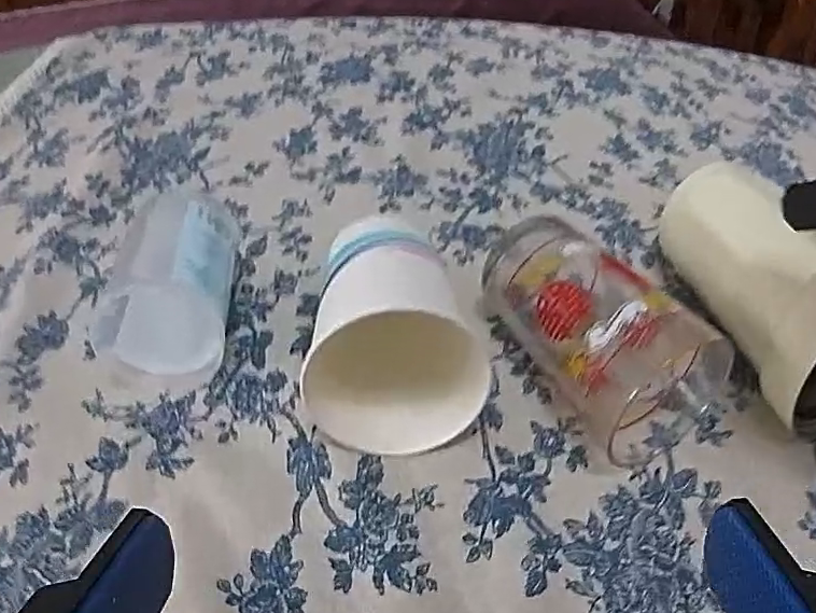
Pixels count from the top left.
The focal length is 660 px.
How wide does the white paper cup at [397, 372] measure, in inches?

2.5in

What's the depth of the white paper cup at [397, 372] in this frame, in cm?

24.3cm

